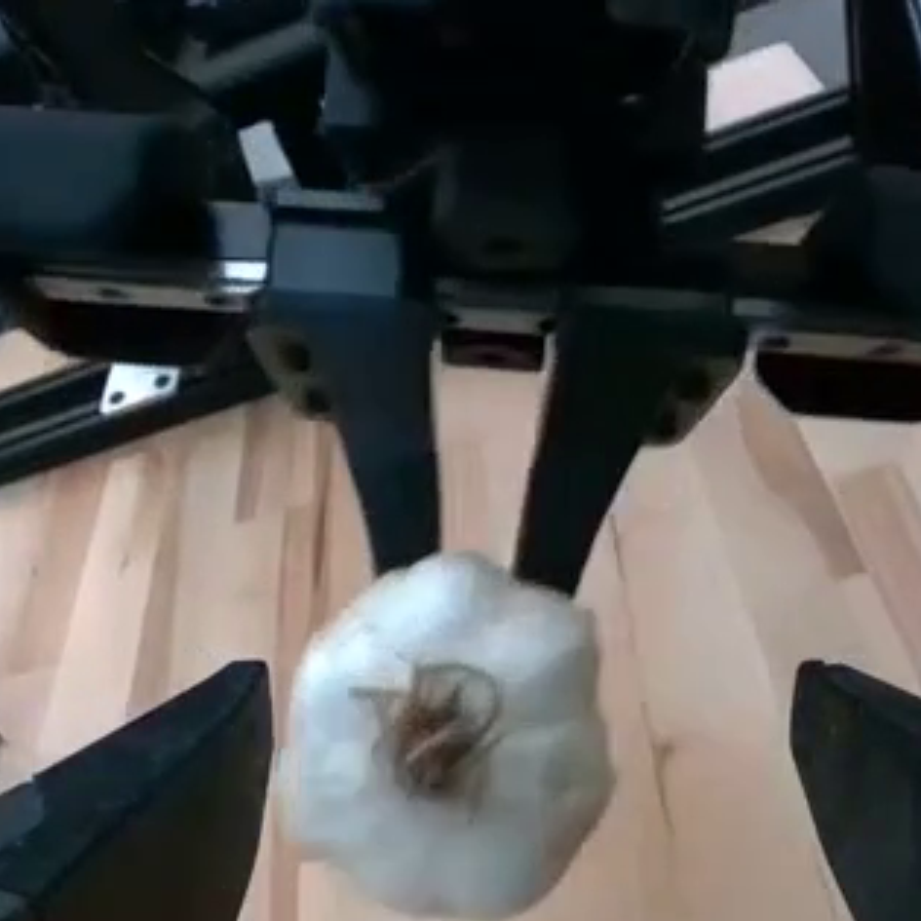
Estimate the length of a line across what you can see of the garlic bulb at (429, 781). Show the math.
True span ≈ 4.3 cm
Endpoints: (372, 897), (527, 586)
Span in the image = √((527 - 372)² + (897 - 586)²) = 347 px
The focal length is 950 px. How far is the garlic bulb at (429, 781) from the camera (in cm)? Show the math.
Depth = focal length × true span / span in the image = 950 × 4.3 / 347 = 11.8 cm
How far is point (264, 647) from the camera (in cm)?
41.3
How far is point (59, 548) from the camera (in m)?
0.51
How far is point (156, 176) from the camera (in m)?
0.15
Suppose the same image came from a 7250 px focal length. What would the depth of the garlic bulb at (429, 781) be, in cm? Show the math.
Depth = focal length × true span / span in the image = 7250 × 4.3 / 347 = 89.8 cm
